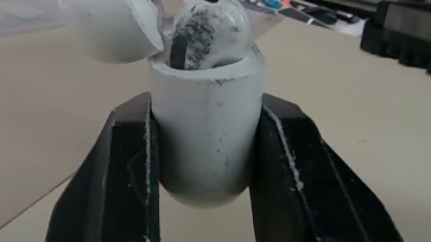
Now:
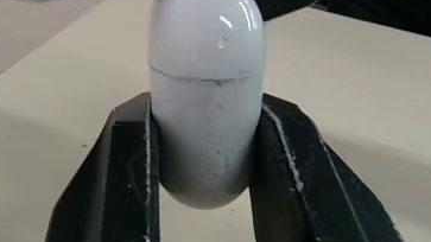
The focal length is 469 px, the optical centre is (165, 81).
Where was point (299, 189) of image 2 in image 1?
on the gripper
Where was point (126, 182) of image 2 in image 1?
on the gripper
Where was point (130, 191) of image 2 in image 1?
on the gripper
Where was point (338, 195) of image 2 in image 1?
on the gripper
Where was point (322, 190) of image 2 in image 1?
on the gripper
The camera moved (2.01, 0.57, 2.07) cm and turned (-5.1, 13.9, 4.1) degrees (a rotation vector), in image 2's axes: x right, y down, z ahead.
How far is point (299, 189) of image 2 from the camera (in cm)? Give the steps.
Same point in image 1: it moves with the camera, so can't triangulate
Depth ≈ 6.5 cm
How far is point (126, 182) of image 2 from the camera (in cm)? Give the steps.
Same point in image 1: it moves with the camera, so can't triangulate
Depth ≈ 6.6 cm
